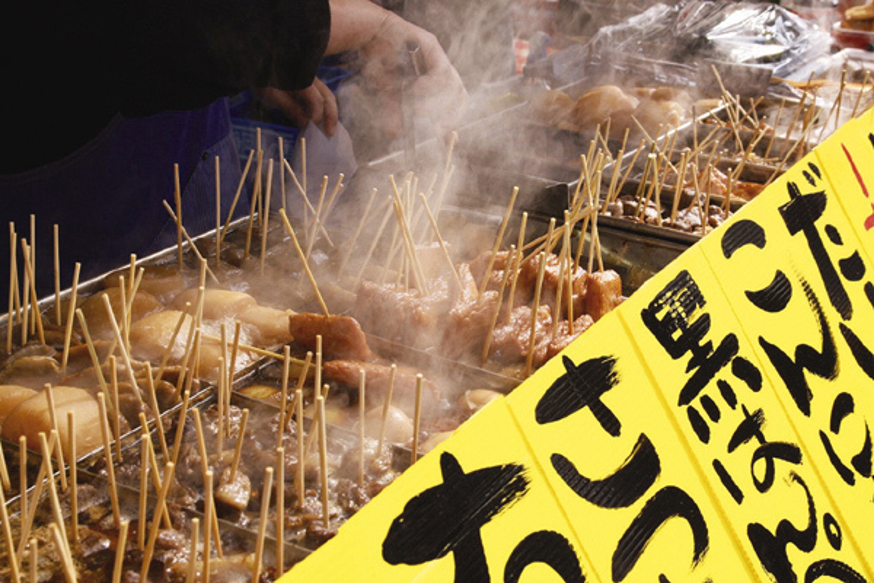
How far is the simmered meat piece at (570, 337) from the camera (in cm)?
123.0
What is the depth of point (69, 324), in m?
1.12
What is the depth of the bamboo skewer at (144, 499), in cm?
94.6
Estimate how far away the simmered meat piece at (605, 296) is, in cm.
126.5
